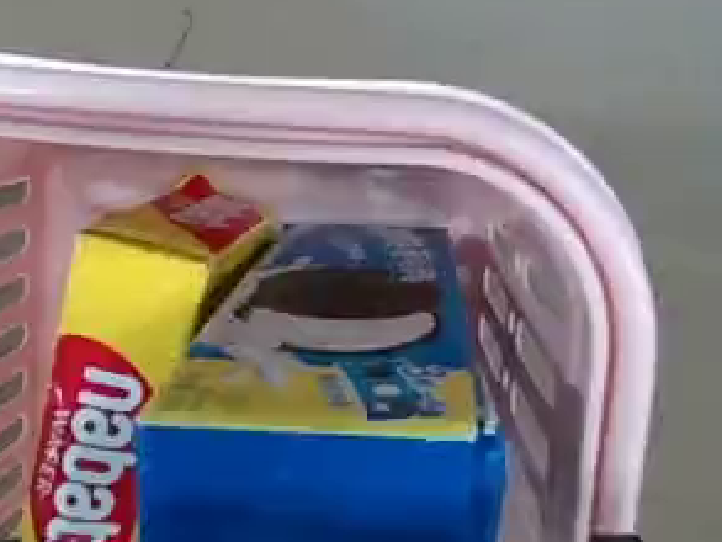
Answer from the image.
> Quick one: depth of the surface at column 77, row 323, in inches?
9.9 inches
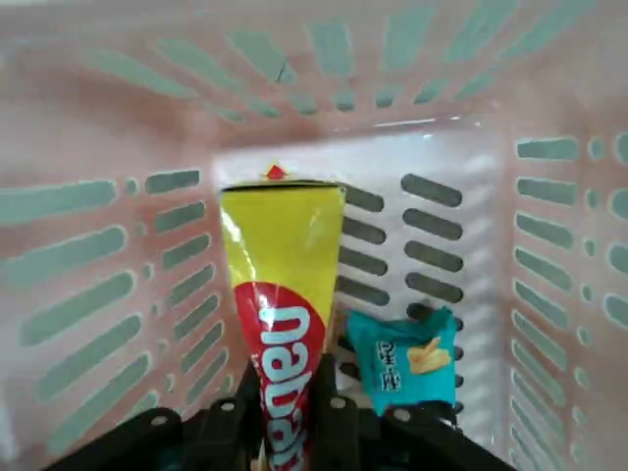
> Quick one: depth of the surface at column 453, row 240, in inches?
8.2 inches
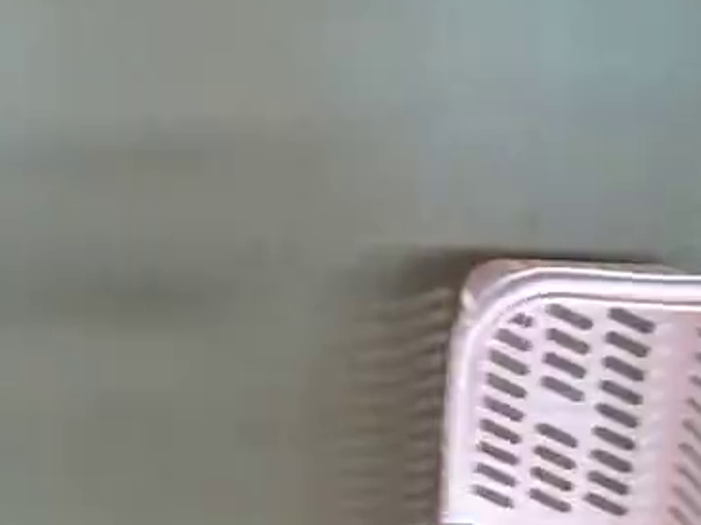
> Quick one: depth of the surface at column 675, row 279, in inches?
15.3 inches
